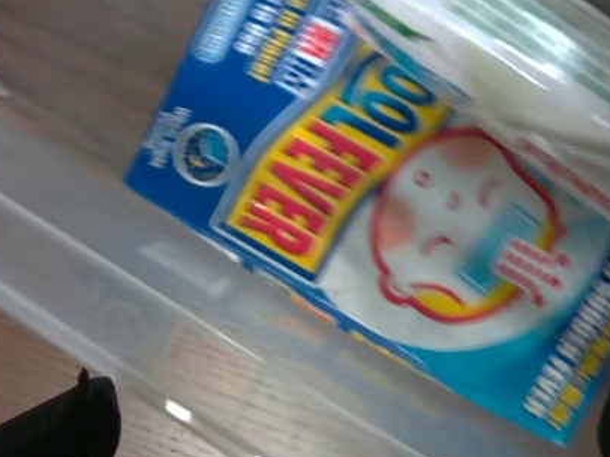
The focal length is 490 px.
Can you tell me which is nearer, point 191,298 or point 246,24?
point 246,24

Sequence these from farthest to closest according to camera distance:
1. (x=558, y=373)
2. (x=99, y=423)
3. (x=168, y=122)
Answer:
1. (x=168, y=122)
2. (x=558, y=373)
3. (x=99, y=423)

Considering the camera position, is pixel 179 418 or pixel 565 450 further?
pixel 179 418

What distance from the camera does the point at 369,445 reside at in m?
0.192

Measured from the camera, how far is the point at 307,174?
0.157m

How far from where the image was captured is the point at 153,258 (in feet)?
0.689

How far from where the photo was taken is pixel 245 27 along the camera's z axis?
161 mm

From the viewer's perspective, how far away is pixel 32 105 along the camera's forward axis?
0.221 m

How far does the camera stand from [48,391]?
22.6 cm

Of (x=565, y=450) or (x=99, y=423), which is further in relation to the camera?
(x=565, y=450)

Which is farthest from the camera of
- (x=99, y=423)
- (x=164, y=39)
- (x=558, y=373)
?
(x=164, y=39)

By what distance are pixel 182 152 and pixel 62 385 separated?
0.129 m

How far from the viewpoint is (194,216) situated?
16.7 cm

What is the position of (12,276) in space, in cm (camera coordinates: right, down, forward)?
(-12.7, 2.1, 22.7)

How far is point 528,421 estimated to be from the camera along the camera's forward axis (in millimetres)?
143

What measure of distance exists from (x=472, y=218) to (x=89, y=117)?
16.3cm

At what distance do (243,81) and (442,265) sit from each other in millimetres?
87

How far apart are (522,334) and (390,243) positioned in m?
0.050

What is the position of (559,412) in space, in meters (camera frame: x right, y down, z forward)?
(0.079, 0.057, 0.141)

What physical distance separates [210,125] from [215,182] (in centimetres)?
1.9

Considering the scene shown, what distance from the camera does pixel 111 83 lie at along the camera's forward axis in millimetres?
211

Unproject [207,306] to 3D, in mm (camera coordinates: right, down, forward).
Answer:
(-39, 32, 206)

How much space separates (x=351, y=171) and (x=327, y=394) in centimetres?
9.5
